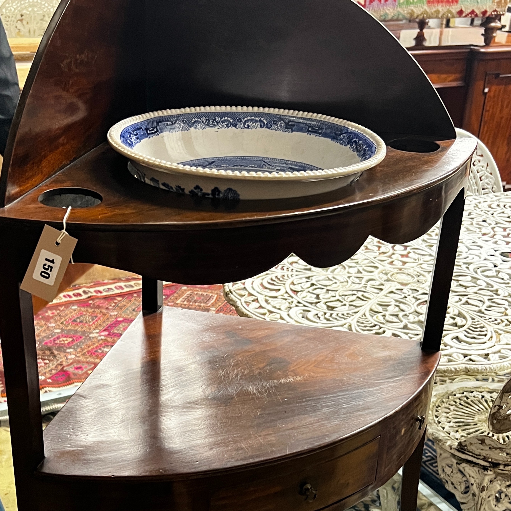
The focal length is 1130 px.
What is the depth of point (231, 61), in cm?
180.1
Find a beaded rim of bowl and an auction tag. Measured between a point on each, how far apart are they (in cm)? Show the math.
Beaded rim of bowl: at (234, 174), depth ≈ 144.8 cm
Auction tag: at (49, 263), depth ≈ 139.0 cm
Offset in the image plane ≈ 25.7 cm
Depth offset = 144.8 − 139.0 = 5.8 cm
Total distance = √(offset in the image plane² + depth offset²) = √(25.7² + 5.8²) = 26.3 cm
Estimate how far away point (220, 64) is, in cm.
180.4
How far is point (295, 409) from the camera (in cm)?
176.2
